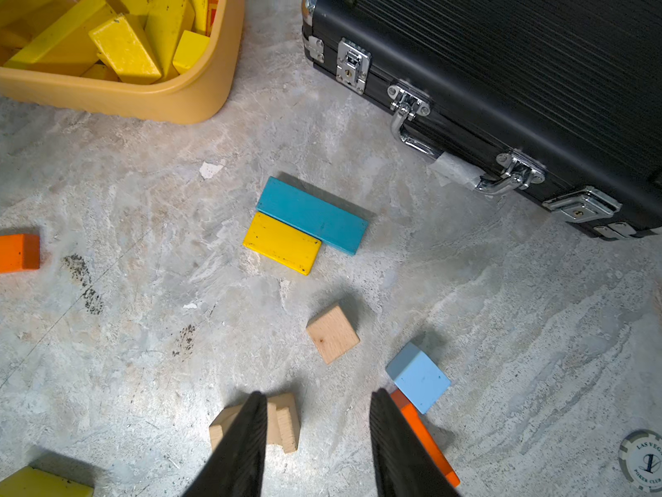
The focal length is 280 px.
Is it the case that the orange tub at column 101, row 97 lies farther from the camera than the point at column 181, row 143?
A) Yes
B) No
B)
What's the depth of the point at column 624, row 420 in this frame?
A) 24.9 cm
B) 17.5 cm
A)
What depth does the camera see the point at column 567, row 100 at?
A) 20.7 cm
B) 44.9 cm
A)
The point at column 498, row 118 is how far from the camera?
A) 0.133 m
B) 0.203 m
B)
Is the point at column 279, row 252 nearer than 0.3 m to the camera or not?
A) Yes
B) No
A)
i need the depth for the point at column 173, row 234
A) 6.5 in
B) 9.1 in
B)
